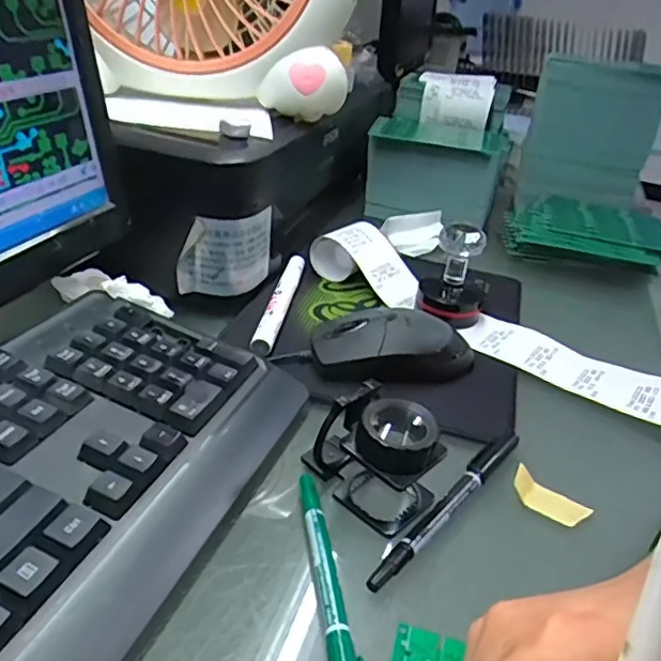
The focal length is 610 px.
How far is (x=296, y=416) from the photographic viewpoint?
0.373 metres

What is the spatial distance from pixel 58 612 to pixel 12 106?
25.2cm

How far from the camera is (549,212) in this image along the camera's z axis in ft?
2.148

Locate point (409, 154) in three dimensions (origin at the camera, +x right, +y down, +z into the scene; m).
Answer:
(0.080, -0.179, 0.619)

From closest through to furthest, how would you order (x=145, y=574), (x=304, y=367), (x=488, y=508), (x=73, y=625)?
1. (x=73, y=625)
2. (x=145, y=574)
3. (x=488, y=508)
4. (x=304, y=367)

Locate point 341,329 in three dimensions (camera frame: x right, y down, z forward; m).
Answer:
(0.008, 0.000, 0.415)

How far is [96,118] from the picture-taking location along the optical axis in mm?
379

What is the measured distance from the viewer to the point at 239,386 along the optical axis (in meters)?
0.356

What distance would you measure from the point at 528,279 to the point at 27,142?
1.484ft

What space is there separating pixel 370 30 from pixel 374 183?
71.0cm

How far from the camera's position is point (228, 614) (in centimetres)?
25.6

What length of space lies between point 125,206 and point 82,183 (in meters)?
0.040

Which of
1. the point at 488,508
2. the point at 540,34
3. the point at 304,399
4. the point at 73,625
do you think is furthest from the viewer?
the point at 540,34

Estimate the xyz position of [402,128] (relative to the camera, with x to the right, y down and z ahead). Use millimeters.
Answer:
(84, -235, 708)

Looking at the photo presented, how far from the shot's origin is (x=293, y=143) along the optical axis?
0.482 metres

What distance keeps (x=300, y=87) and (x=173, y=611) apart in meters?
0.389

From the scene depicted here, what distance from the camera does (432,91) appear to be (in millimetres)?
721

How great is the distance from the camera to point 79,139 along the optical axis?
370 mm

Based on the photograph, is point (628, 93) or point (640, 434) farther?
point (628, 93)

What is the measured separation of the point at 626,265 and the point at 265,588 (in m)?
0.489

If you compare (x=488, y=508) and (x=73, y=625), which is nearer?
(x=73, y=625)

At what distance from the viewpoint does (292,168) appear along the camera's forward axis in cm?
53.3
